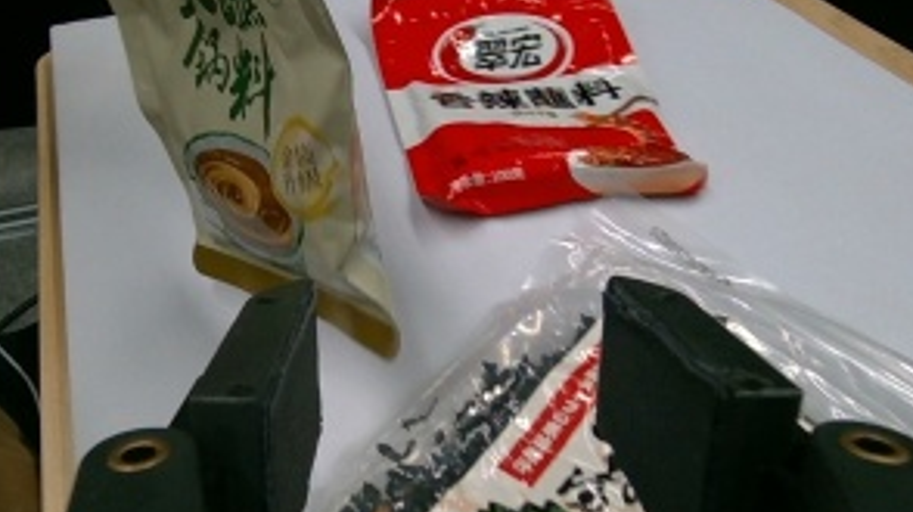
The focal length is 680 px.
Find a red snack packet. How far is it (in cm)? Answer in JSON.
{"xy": [529, 125], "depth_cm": 36.4}
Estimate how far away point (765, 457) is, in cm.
7.0
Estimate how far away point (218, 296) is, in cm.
29.6
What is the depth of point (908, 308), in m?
0.296
